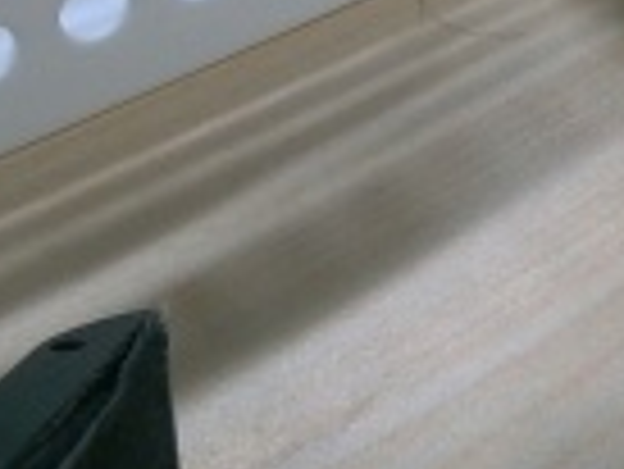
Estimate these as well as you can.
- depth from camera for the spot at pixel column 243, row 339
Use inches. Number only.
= 5.1
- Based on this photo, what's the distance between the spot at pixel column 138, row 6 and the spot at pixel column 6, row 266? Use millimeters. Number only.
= 37
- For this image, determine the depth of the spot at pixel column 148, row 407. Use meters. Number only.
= 0.087
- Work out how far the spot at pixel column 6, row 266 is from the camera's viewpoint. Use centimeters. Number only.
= 13.4
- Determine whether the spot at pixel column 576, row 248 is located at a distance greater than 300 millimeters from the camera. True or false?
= False.
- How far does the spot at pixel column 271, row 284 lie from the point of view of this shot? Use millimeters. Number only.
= 134
